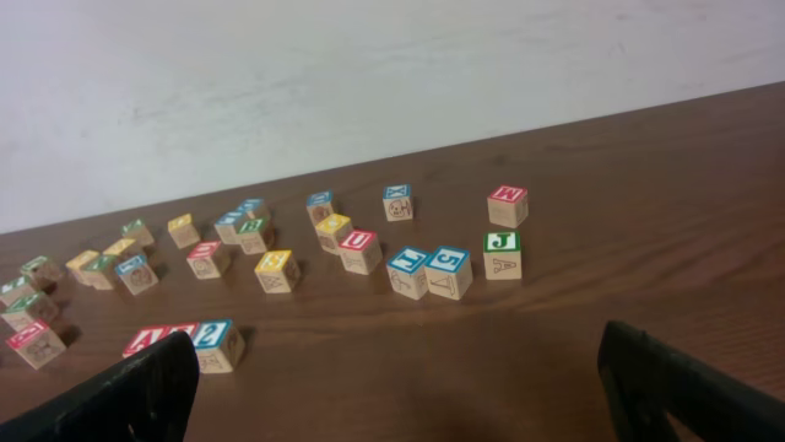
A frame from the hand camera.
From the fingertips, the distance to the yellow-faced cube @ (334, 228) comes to 328 mm.
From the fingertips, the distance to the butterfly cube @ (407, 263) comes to 248 mm.
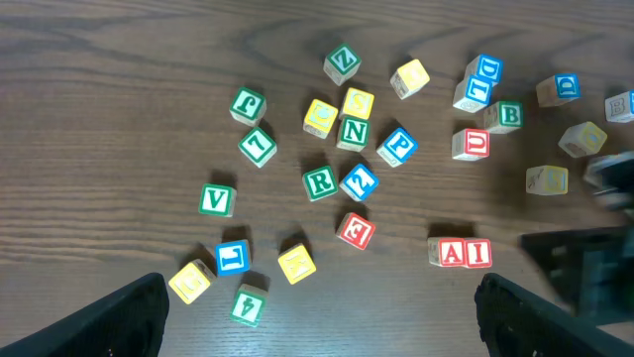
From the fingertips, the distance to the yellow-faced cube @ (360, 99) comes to 294 mm.
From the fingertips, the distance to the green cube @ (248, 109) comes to 282 mm.
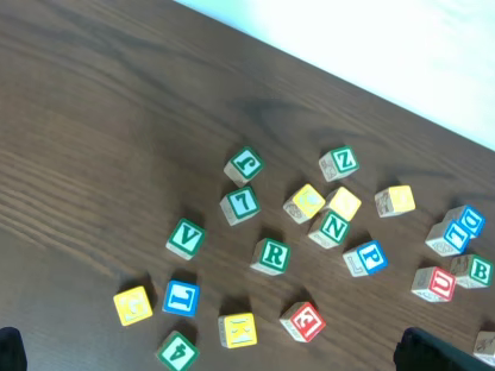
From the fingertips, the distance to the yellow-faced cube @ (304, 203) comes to 353 mm.
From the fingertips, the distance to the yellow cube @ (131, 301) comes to 287 mm.
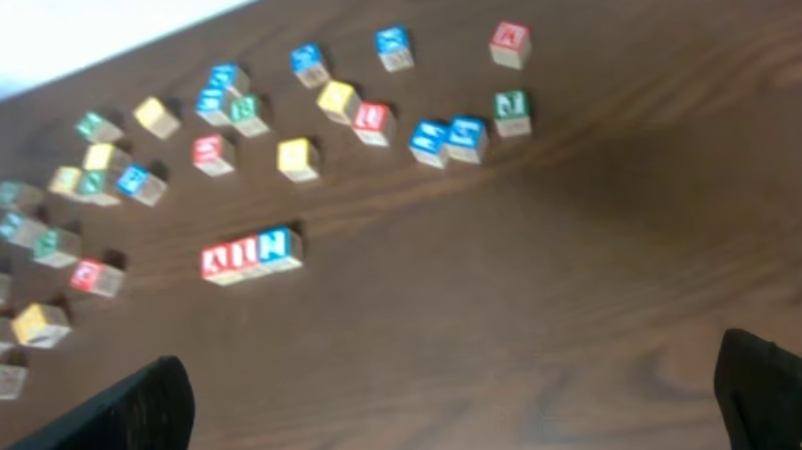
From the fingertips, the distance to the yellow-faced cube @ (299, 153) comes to 445 mm.
